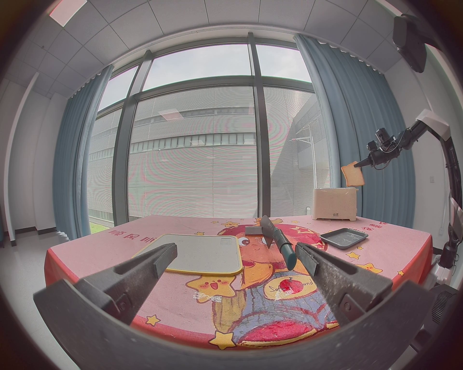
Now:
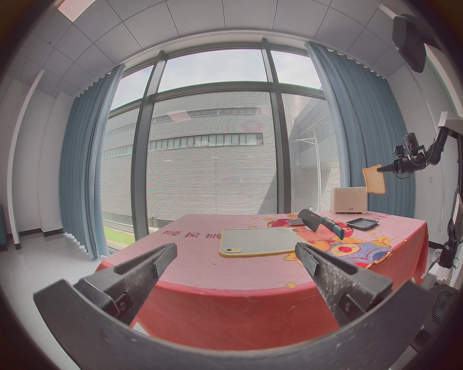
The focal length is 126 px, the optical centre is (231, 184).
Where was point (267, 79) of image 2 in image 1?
[252, 74]
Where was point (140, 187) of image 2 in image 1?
[121, 186]
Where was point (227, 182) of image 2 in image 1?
[203, 182]
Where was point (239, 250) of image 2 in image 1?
hidden
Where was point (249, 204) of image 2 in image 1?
[226, 206]
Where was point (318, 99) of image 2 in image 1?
[309, 93]
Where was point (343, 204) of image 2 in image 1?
[325, 208]
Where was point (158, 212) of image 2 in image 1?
[138, 212]
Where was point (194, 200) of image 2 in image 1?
[170, 200]
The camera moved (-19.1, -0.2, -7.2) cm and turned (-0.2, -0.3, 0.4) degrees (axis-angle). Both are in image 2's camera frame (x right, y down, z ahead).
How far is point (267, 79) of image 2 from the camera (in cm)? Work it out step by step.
In image 1: (252, 74)
Lens distortion: too large to triangulate
Estimated depth ≈ 111.7 cm
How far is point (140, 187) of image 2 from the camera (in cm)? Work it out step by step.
In image 1: (121, 186)
Lens distortion: too large to triangulate
Estimated depth ≈ 108.0 cm
